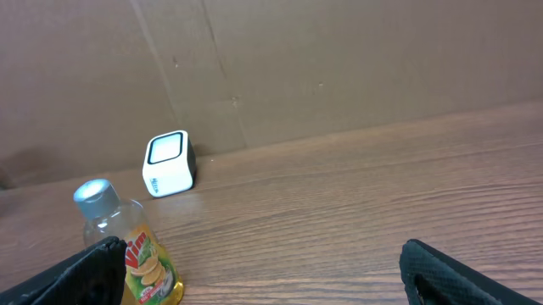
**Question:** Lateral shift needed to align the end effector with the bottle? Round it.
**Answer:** left 6 in

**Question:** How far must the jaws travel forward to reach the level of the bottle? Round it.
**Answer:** 5 in

